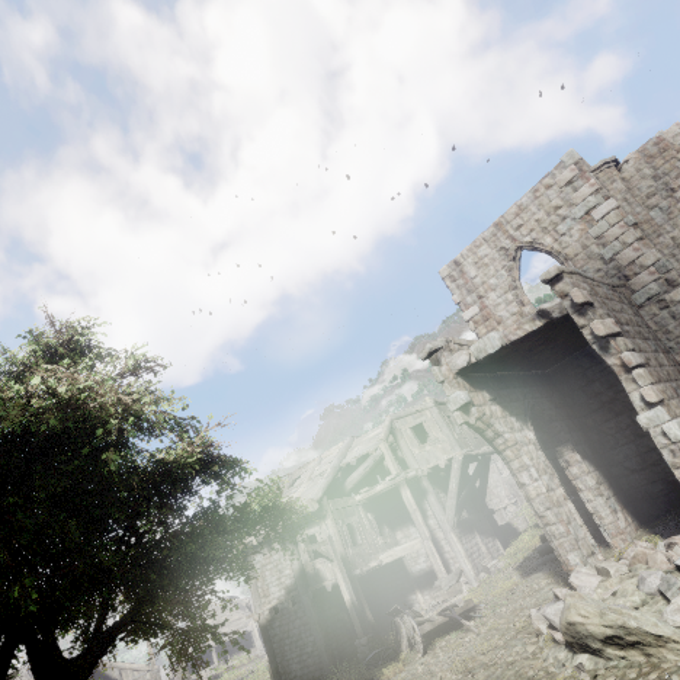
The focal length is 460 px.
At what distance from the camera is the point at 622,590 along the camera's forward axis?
27.0 feet

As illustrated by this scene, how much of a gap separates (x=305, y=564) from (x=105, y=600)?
12.6 meters

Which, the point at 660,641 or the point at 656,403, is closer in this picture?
the point at 660,641

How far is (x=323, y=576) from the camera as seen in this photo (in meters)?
18.3

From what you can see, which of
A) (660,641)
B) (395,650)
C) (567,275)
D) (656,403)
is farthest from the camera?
(395,650)

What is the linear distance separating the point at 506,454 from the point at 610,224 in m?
8.22

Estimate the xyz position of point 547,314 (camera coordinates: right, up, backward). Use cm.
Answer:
(489, 54, -1130)

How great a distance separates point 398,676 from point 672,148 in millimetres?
16558

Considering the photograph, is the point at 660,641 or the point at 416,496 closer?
the point at 660,641

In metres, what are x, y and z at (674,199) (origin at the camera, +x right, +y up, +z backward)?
(9.68, 3.98, -14.22)

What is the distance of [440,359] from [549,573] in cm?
782

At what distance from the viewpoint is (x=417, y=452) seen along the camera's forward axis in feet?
72.7

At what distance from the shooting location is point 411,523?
70.8 feet

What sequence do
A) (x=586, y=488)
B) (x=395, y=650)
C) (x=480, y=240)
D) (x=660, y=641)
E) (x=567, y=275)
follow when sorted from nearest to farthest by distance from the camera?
(x=660, y=641) < (x=567, y=275) < (x=586, y=488) < (x=395, y=650) < (x=480, y=240)

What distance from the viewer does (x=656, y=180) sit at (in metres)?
14.6

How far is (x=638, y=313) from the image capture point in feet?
46.1

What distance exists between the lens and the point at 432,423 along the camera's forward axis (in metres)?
22.1

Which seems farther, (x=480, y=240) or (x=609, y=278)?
(x=480, y=240)

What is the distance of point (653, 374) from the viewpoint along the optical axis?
10.9 meters

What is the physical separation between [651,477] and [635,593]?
23.1 feet

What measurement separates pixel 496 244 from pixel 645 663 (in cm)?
1369

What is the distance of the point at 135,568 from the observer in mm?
7727

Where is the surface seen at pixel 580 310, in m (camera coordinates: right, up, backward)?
(5.45, 0.62, -10.88)
